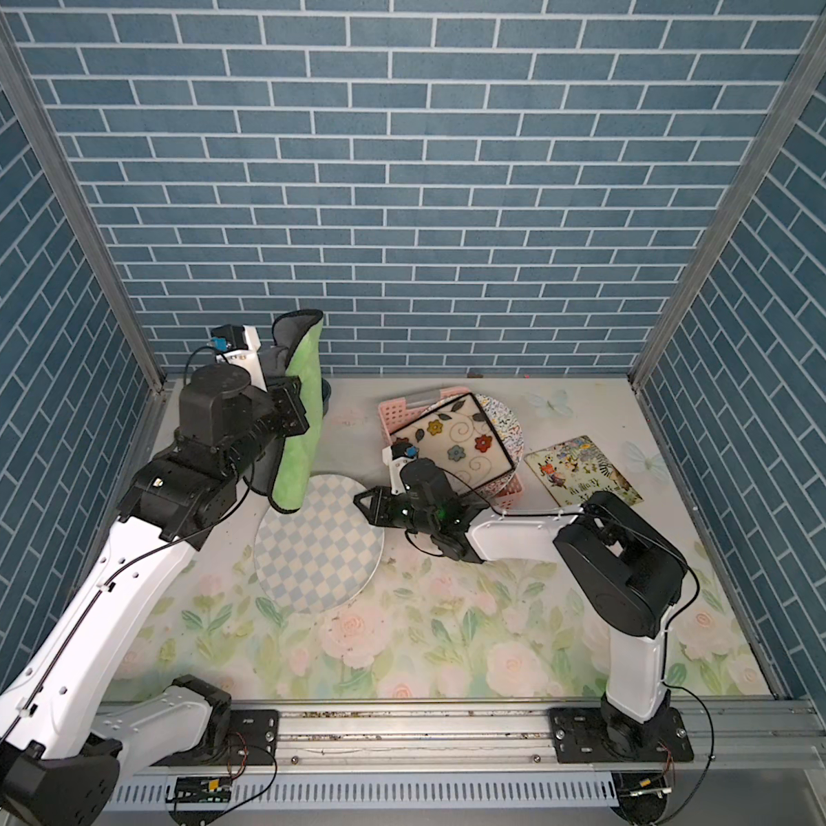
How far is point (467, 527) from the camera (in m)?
0.707
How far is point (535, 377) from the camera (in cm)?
127.8
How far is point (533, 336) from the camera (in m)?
1.178
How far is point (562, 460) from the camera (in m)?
1.076
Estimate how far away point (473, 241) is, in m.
0.997
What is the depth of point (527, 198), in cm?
92.8
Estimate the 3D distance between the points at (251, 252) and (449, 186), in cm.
40.2
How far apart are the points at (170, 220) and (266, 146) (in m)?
0.243
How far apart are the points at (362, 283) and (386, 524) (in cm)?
51.7
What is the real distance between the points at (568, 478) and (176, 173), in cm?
94.2
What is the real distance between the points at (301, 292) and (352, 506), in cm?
46.8
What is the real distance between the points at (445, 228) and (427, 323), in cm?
23.2
